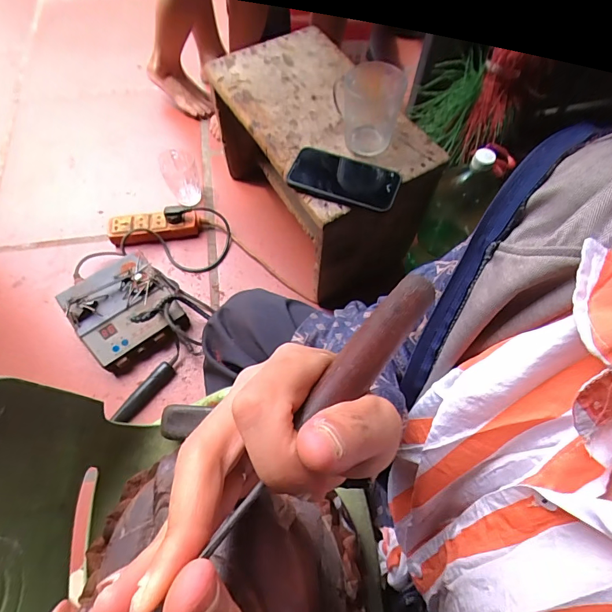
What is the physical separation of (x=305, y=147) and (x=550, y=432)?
528mm

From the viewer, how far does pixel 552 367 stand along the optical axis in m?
0.205

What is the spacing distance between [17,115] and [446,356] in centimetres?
127.0

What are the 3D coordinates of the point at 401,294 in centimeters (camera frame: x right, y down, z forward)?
(4.6, -0.6, 19.5)

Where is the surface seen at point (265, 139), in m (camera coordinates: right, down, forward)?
(-0.064, -0.261, 0.627)

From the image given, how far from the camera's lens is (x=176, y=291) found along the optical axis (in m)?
0.797

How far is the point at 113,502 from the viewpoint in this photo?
435 mm

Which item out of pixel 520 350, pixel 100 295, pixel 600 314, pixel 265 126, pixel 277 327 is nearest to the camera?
pixel 600 314

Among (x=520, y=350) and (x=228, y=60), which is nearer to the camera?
(x=520, y=350)

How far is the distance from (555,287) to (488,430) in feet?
0.291

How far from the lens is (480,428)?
0.234 m

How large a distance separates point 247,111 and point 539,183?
0.525 meters

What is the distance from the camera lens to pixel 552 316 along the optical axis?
0.722 ft

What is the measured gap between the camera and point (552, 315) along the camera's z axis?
0.220 metres

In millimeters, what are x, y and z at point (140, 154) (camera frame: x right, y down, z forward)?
(-362, -331, 875)

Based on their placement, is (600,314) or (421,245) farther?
(421,245)

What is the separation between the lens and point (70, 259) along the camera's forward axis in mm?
857

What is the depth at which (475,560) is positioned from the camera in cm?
23.8

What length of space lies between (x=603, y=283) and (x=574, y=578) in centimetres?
13.4

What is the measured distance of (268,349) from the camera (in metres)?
0.553

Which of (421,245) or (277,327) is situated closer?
(277,327)

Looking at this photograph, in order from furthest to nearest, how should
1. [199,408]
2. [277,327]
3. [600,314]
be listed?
[277,327], [199,408], [600,314]

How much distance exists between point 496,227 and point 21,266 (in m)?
0.918
